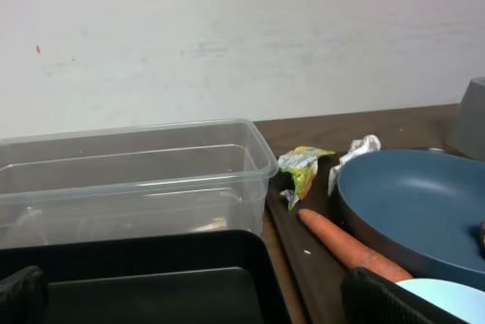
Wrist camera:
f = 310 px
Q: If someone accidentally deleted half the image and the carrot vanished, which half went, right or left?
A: Right.
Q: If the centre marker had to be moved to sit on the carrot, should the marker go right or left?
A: Right.
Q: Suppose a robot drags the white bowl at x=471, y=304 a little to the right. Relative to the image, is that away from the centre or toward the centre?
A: Away from the centre.
